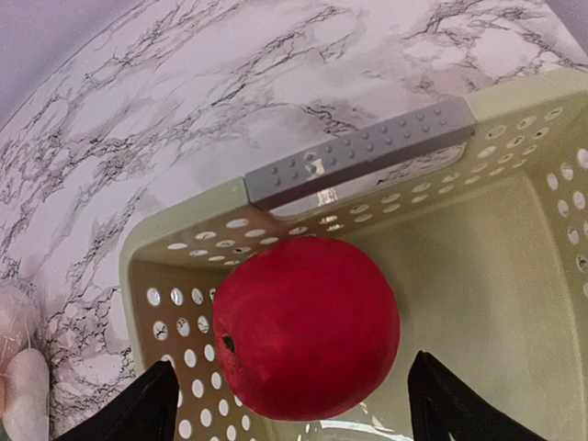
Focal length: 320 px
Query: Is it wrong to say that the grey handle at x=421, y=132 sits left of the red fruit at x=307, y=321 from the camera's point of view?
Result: Yes.
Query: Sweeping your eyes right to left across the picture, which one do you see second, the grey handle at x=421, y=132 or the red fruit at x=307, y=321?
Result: The red fruit.
